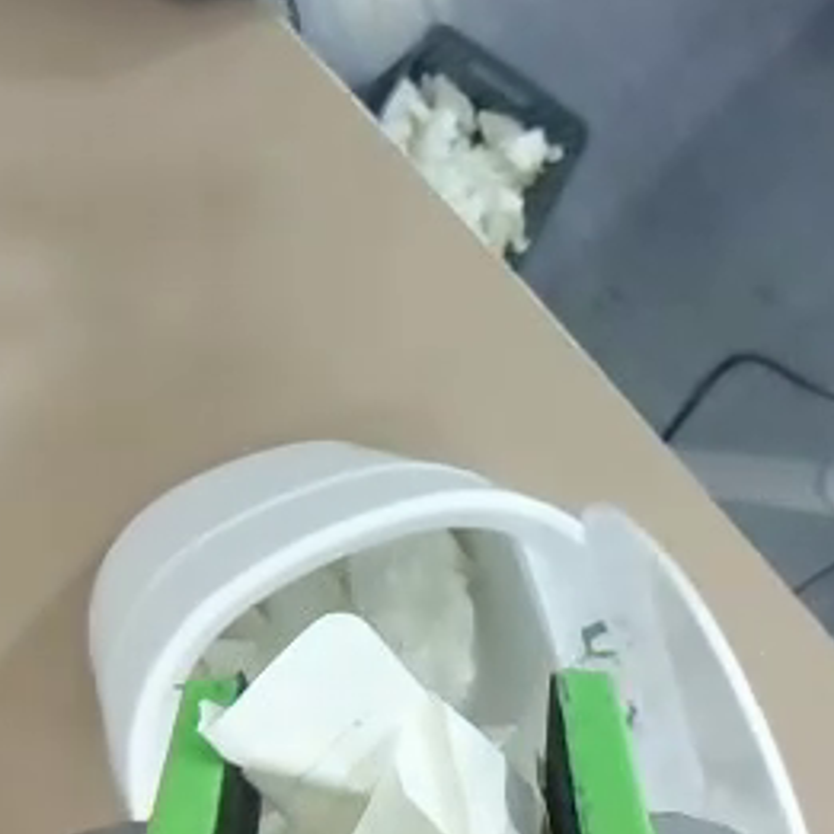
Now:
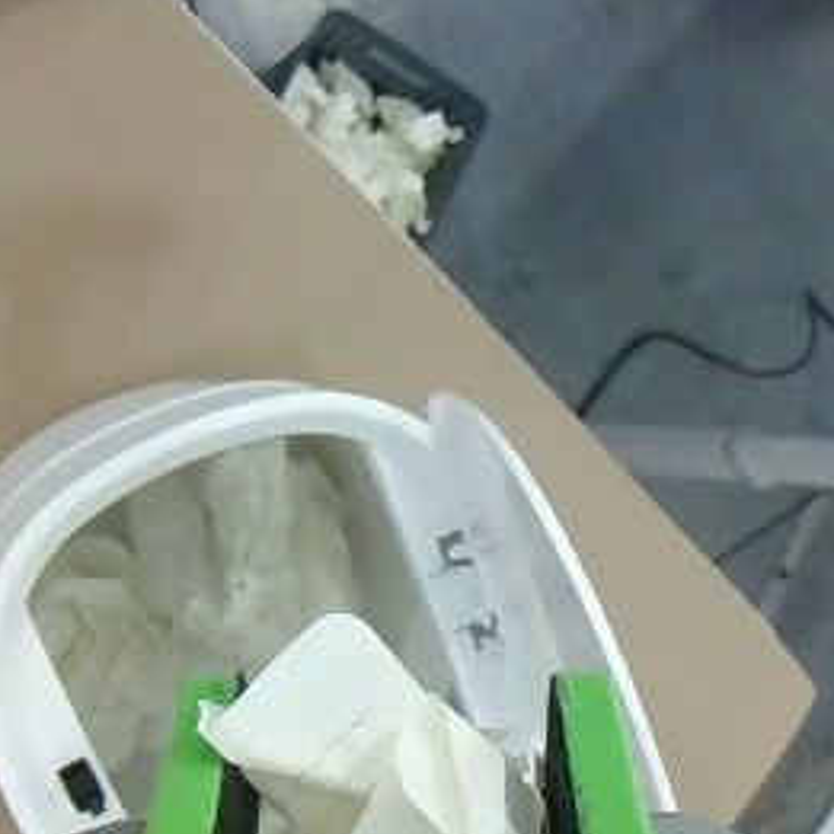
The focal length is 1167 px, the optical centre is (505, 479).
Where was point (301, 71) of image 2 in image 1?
[403, 86]
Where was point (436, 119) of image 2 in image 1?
[536, 138]
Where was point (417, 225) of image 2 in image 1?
[514, 244]
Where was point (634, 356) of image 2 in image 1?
[723, 378]
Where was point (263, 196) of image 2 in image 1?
[398, 257]
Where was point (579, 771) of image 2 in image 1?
on the gripper
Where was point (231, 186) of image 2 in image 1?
[366, 246]
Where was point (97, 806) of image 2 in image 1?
out of view
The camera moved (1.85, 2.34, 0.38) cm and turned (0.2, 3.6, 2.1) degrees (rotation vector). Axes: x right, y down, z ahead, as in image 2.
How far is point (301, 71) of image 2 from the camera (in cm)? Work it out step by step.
Same point in image 1: (403, 86)
Lens distortion: too large to triangulate
Estimated depth ≈ 120.5 cm
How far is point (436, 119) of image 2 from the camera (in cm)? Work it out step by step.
Same point in image 1: (536, 138)
Lens distortion: too large to triangulate
Estimated depth ≈ 125.1 cm
